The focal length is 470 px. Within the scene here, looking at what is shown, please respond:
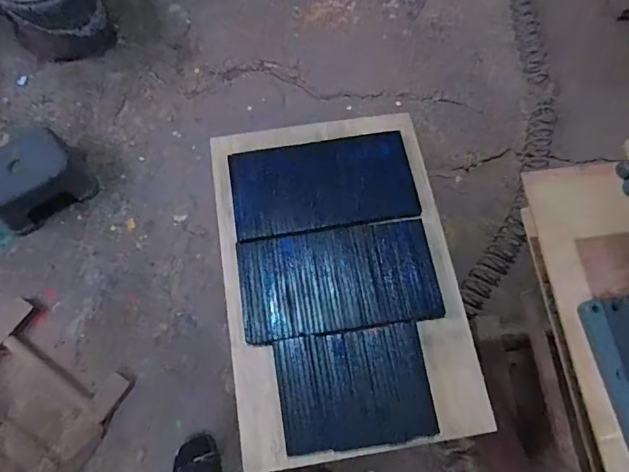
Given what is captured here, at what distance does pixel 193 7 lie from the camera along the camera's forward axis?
5.784 feet

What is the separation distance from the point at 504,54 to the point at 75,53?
1.52m

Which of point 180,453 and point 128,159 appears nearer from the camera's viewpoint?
point 180,453

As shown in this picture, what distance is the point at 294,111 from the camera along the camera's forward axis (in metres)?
1.57

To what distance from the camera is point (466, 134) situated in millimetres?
1544

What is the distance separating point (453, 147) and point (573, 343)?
1181mm

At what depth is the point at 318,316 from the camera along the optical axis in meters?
0.81

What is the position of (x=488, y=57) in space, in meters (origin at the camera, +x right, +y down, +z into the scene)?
(0.620, -0.637, 1.678)

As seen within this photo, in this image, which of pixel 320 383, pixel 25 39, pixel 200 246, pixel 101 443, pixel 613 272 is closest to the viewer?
pixel 613 272

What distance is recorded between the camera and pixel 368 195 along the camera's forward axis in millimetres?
888

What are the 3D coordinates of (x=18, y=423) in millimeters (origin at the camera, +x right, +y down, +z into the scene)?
(-813, 514, 1293)

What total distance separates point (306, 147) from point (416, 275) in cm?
32.3

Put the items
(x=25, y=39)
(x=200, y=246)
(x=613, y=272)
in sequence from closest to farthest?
(x=613, y=272) → (x=200, y=246) → (x=25, y=39)

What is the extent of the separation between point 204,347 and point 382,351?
709mm

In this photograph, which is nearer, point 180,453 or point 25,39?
point 180,453

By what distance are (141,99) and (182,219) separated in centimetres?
48.4

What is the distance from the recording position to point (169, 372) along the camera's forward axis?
4.288ft

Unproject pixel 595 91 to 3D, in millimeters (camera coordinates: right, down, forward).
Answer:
(1069, -551, 1797)

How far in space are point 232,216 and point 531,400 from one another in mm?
874

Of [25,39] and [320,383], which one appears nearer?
[320,383]

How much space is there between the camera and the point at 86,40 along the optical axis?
1.66 m

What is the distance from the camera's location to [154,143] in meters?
1.56

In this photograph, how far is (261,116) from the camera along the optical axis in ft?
5.19
